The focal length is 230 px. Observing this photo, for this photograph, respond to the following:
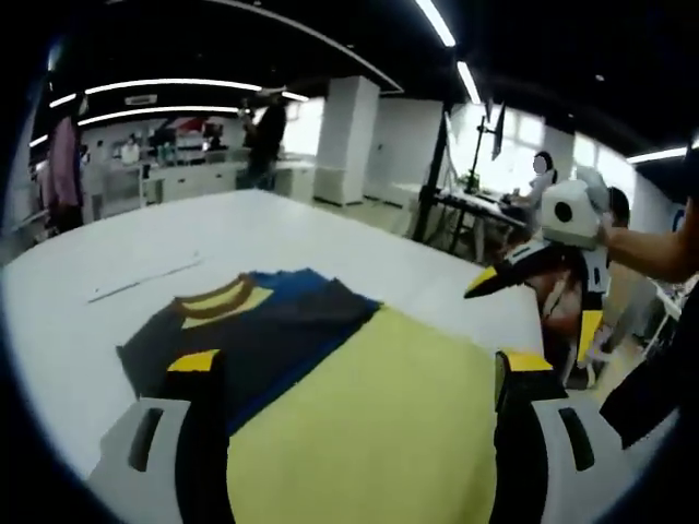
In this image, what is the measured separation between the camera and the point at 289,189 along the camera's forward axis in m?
2.778

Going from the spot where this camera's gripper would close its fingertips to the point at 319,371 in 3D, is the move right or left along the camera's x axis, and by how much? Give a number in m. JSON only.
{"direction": "left", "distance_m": 0.037}

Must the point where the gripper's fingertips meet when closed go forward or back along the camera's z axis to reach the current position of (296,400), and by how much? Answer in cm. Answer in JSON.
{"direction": "forward", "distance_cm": 5.2}

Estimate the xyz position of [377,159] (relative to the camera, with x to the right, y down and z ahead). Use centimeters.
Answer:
(40.4, -209.3, 471.0)

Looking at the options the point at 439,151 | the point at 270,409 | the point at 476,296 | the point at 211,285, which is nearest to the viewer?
the point at 270,409

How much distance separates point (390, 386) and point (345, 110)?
15.254ft

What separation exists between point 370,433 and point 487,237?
76.60 inches

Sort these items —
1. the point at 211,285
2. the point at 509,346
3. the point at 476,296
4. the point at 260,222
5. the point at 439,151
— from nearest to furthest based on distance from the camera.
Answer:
the point at 476,296 < the point at 509,346 < the point at 211,285 < the point at 260,222 < the point at 439,151

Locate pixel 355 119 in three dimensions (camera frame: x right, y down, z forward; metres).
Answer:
(-0.060, -2.584, 3.832)

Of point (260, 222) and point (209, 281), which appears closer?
point (209, 281)

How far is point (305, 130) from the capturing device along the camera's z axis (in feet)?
15.599

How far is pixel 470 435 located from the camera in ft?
0.500

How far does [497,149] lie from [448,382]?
1466 millimetres

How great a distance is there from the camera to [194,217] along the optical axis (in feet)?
1.827

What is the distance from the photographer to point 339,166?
420.6cm

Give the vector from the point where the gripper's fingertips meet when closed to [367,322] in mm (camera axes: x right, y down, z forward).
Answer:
(14, 36, 172)

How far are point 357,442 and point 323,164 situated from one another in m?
4.775

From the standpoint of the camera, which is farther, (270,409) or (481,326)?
(481,326)

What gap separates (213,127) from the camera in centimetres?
376.7

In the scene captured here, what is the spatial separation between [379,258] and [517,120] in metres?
4.531

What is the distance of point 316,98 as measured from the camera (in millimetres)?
4431

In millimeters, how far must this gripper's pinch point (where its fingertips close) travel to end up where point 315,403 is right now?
104

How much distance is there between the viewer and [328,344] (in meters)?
0.247

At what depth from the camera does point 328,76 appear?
375.9cm

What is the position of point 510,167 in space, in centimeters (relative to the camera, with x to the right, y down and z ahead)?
(272.3, -159.8, 328.5)

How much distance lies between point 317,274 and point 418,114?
190.68 inches
